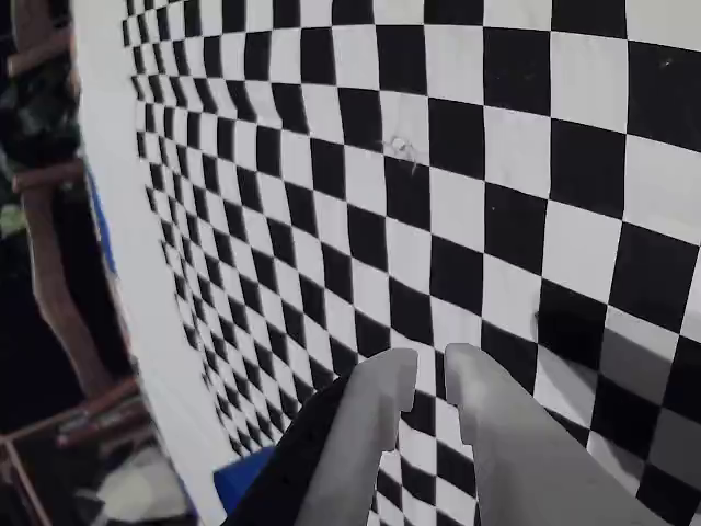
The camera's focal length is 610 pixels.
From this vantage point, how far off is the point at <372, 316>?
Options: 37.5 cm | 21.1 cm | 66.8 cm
21.1 cm

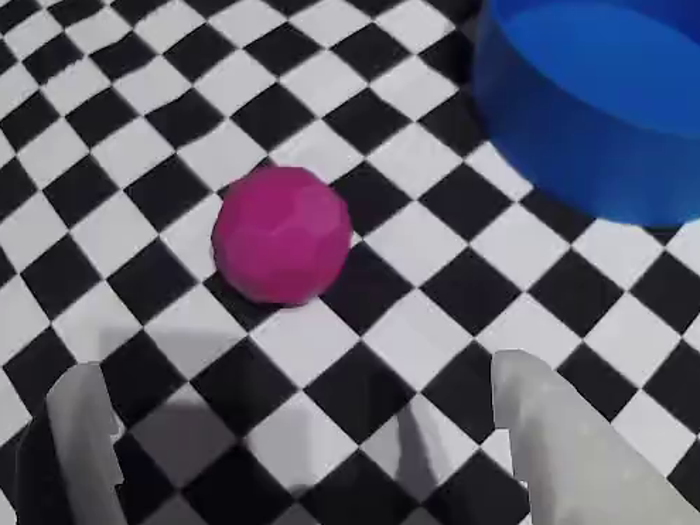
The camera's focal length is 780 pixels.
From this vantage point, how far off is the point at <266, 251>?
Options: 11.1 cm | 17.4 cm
17.4 cm

